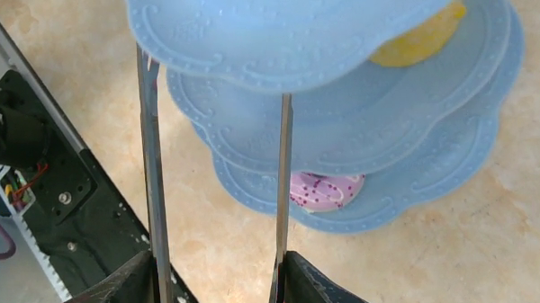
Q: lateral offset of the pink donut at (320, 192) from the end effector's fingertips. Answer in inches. Right: 2.9 in
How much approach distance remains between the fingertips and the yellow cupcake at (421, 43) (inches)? ~4.8 in
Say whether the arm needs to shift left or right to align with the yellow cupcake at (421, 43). Right
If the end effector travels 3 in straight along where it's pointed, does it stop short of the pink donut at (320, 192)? Yep
